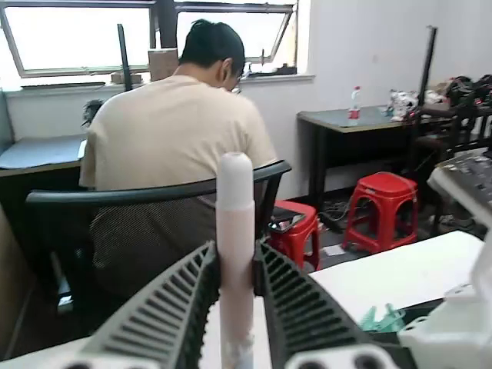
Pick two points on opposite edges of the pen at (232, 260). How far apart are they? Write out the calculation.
Physical size ≈ 1.1 cm
Edges: (220, 260), (251, 260)
Apparent size = 251 − 220 = 31 px
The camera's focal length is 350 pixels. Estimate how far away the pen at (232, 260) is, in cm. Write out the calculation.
Distance from the camera = focal length × physical size / apparent size = 350 × 1.1 / 31 = 12.4 cm
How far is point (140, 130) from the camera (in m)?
0.785
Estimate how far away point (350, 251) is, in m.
2.143
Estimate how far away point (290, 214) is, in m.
1.666
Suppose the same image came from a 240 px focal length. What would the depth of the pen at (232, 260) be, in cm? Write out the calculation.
Distance from the camera = focal length × physical size / apparent size = 240 × 1.1 / 31 = 8.5 cm
